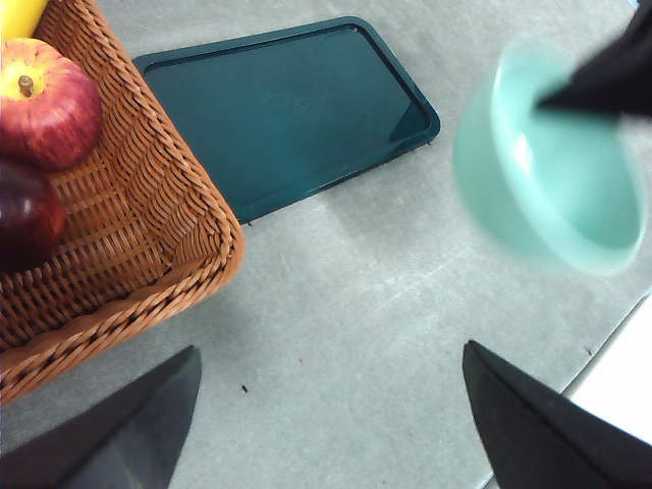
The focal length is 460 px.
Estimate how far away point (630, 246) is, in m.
0.266
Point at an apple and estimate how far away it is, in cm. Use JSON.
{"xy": [46, 102], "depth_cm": 25.7}
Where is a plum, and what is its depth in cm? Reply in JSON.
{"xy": [25, 214], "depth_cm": 23.9}
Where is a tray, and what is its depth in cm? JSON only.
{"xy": [286, 113], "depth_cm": 41.3}
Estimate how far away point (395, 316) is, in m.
0.372
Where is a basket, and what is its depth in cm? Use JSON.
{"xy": [133, 229], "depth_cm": 31.4}
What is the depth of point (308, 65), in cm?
44.7
